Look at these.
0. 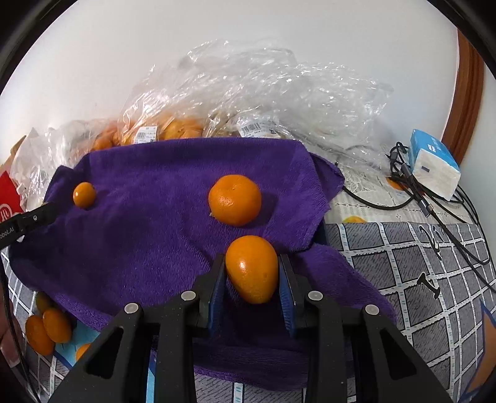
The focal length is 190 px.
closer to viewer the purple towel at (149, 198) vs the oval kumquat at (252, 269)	the oval kumquat
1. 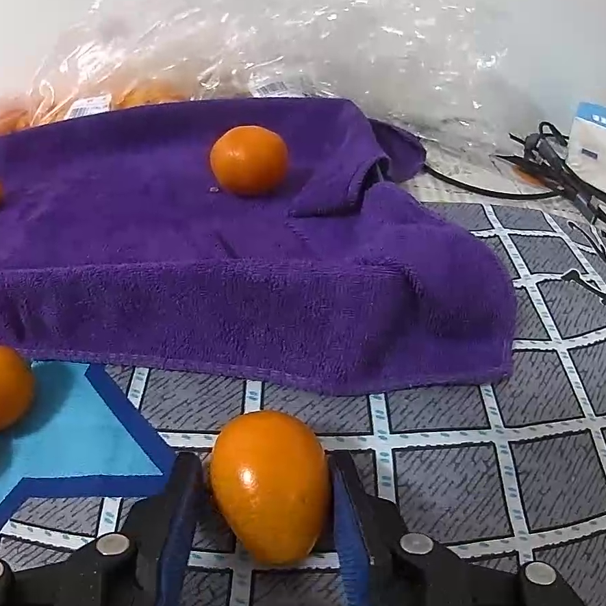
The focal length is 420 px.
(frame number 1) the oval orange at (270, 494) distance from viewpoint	9.7 centimeters
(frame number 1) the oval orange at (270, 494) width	3.0 centimeters
